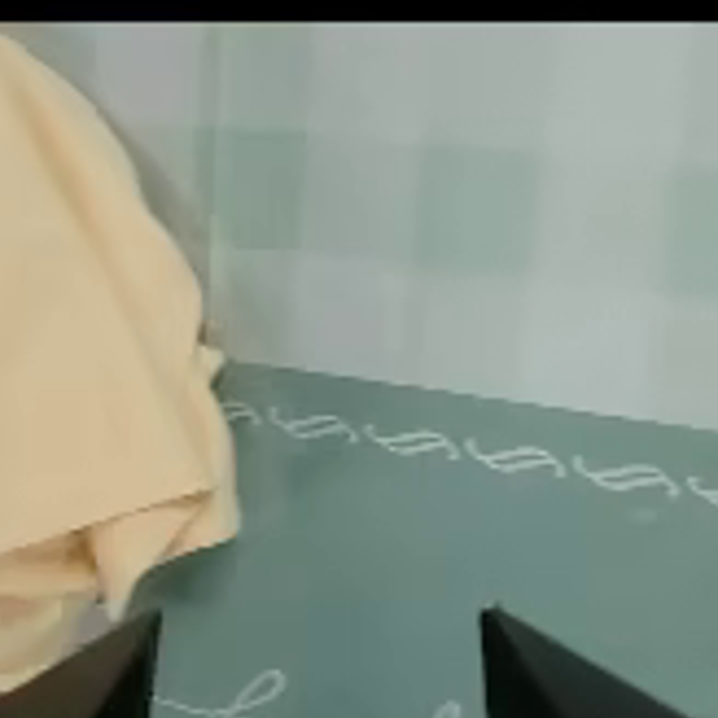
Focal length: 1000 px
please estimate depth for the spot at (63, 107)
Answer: 34.3 cm.
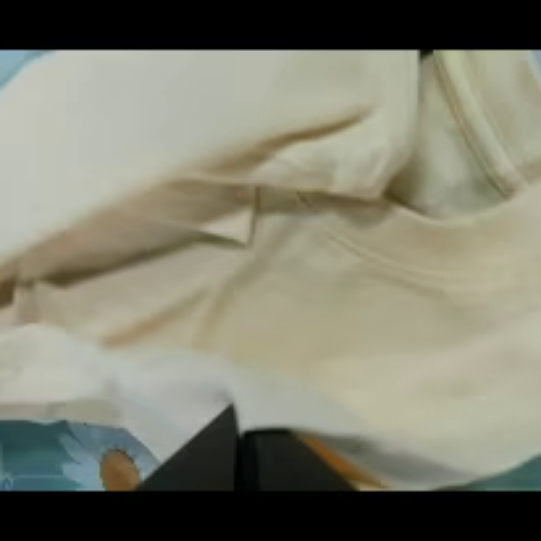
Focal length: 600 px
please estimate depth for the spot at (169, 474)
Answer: 13.6 cm.
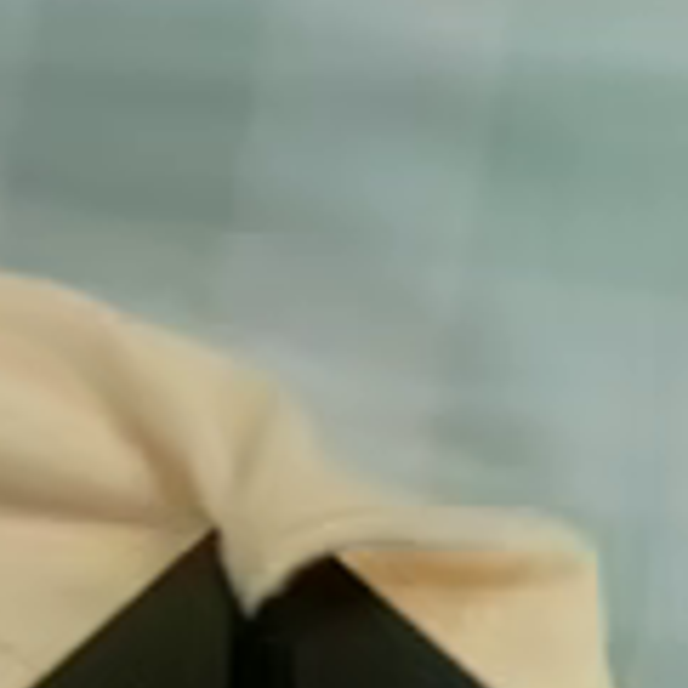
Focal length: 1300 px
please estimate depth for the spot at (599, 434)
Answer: 22.2 cm.
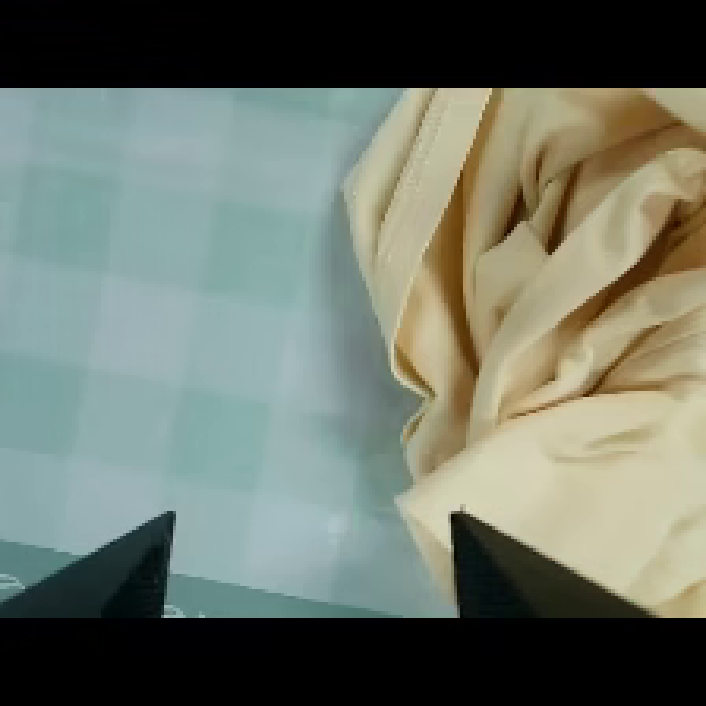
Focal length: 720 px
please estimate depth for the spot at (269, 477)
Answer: 30.2 cm.
